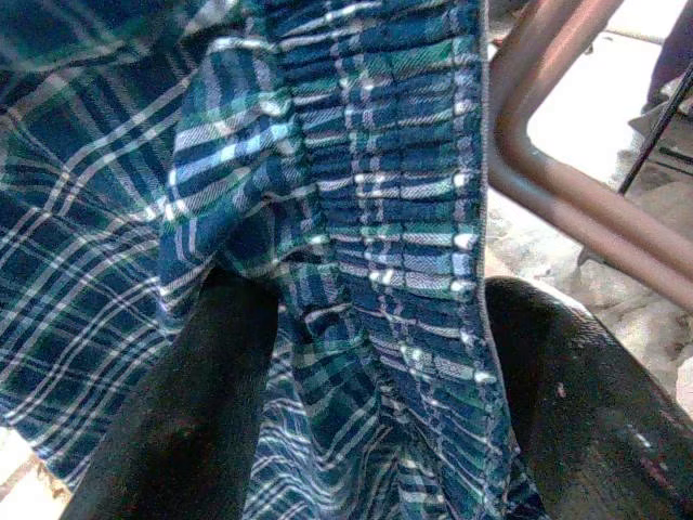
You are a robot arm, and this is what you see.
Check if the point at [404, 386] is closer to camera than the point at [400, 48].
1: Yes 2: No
2
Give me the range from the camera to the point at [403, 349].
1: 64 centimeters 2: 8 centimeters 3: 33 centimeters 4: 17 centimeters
2
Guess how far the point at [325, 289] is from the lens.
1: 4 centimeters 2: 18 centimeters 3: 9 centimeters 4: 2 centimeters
3
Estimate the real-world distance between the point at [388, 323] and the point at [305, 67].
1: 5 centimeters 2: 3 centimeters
1
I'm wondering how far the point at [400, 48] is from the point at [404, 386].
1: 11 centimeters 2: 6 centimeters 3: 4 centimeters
2
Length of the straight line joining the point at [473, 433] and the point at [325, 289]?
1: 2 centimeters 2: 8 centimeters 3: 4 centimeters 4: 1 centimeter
3
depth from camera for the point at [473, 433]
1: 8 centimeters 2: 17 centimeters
1
